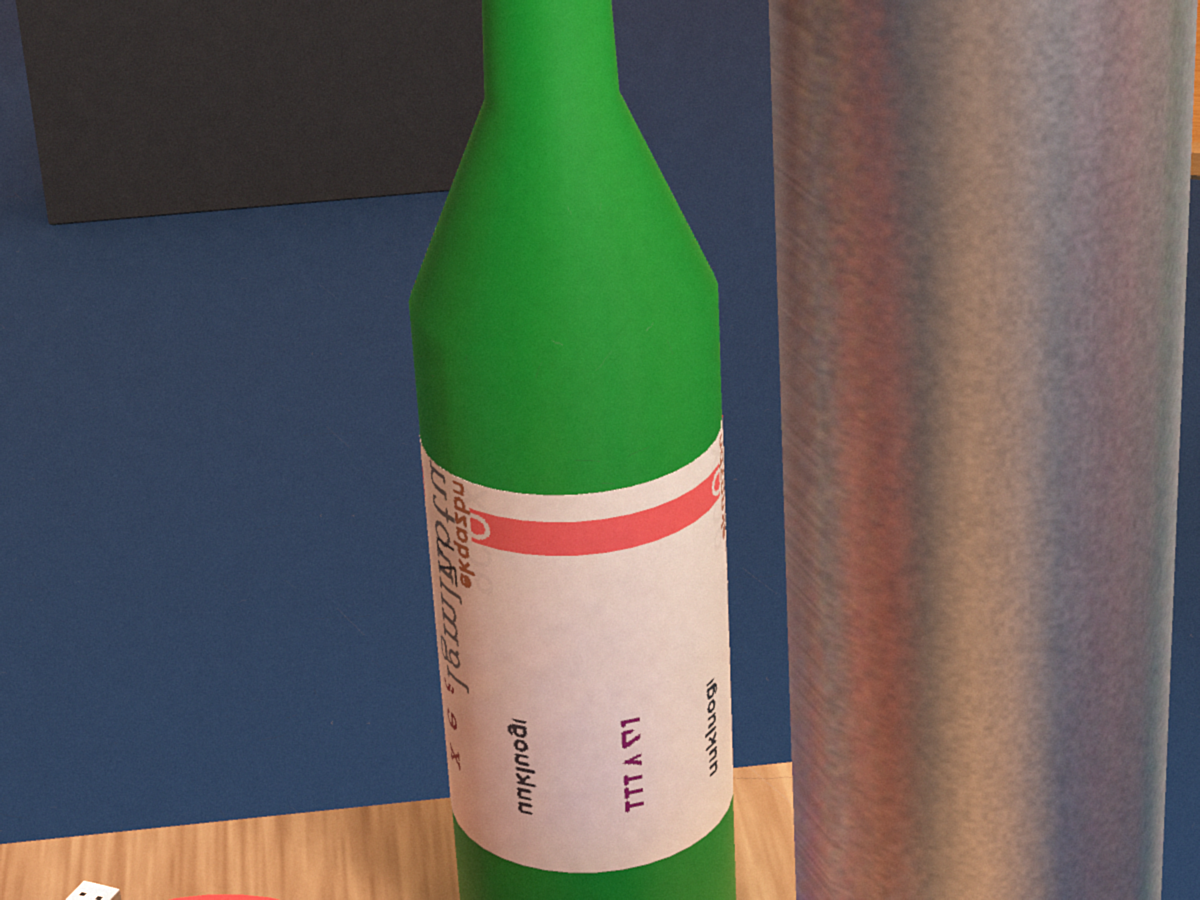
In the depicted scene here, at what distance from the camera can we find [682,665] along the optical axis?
69.7cm

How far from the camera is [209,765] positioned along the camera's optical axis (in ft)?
7.360

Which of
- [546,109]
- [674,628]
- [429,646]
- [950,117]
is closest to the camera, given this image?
[950,117]

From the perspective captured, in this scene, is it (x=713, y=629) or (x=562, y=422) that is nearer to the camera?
(x=562, y=422)

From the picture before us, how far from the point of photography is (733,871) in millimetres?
752

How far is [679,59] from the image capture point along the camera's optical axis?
146.09 inches

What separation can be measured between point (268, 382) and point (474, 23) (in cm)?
58.9

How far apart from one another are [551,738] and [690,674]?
3.9 cm

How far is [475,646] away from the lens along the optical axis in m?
0.695

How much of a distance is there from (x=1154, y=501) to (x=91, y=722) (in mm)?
2006

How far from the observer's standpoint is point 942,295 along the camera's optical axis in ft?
1.161

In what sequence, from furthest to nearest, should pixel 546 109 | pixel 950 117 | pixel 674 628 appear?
pixel 674 628 > pixel 546 109 > pixel 950 117

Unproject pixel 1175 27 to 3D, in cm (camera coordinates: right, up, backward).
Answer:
(7.2, 5.3, -34.9)

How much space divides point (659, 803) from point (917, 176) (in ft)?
1.260

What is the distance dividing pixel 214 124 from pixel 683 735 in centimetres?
262.9

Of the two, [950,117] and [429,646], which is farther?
[429,646]

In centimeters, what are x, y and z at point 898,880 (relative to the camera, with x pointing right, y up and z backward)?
(4.3, -6.1, -39.6)

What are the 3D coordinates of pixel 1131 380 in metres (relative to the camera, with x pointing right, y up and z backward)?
(0.070, 0.009, -0.365)

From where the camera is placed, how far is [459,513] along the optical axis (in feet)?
2.230

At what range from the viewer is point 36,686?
2.364 m

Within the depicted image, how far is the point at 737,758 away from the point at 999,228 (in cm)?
188.9

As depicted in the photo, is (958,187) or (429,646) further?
(429,646)

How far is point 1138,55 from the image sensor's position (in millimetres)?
345
